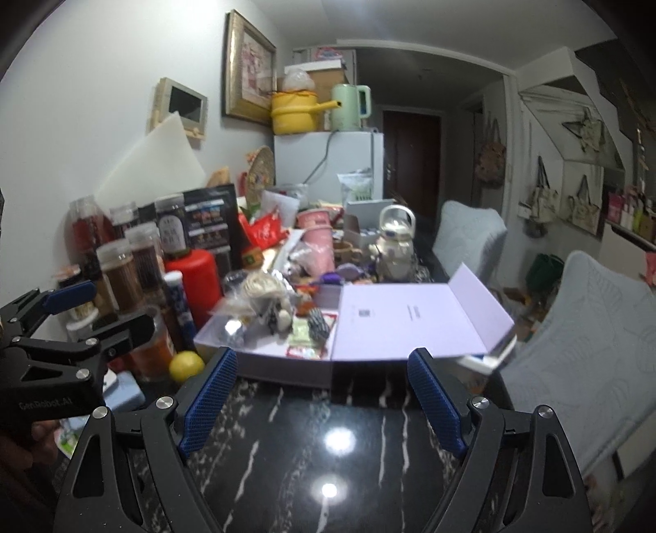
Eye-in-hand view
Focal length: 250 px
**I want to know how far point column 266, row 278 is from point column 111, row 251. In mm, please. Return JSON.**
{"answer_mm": 279}

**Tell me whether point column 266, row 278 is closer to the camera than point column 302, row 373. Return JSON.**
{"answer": false}

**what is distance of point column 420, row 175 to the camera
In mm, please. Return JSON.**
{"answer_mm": 3464}

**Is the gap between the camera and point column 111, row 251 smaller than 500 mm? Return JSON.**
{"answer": true}

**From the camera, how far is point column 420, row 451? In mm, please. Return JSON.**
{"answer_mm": 242}

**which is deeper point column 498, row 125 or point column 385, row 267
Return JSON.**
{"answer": "point column 498, row 125"}

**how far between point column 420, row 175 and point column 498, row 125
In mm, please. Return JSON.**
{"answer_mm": 1965}

